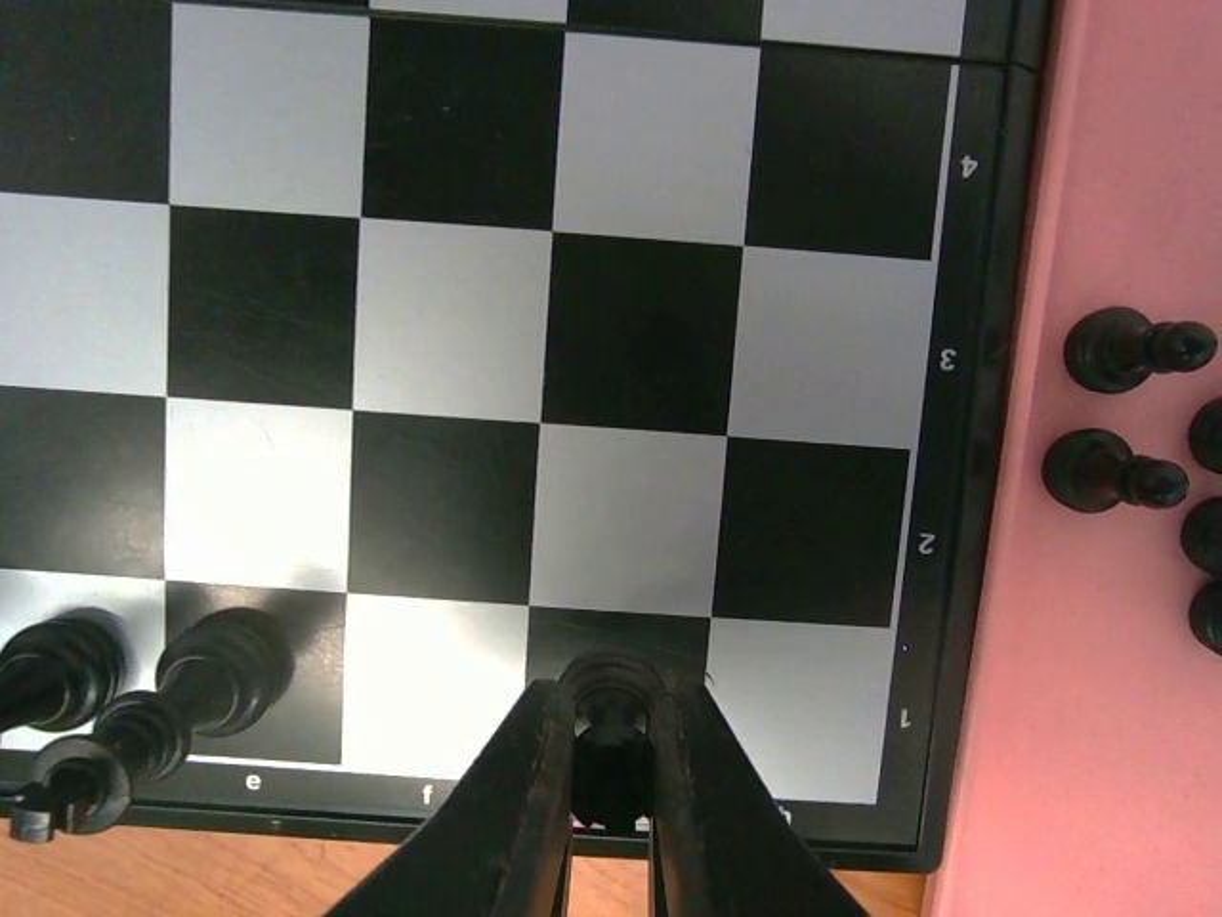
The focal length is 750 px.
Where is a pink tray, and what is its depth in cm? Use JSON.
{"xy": [1089, 784], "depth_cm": 14.7}
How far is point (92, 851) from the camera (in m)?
0.15
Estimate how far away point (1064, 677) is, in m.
0.14
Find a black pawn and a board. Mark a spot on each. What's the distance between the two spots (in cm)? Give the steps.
Black pawn: at (1114, 348), depth ≈ 12.9 cm
Board: at (482, 339), depth ≈ 12.4 cm
Gap across the image ≈ 10.9 cm
Depth gap = 12.9 - 12.4 = 0.5 cm
Distance = sqrt(gap across the image^2 + depth gap^2) = sqrt(10.9^2 + 0.5^2) = 10.9 cm
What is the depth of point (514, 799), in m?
0.06
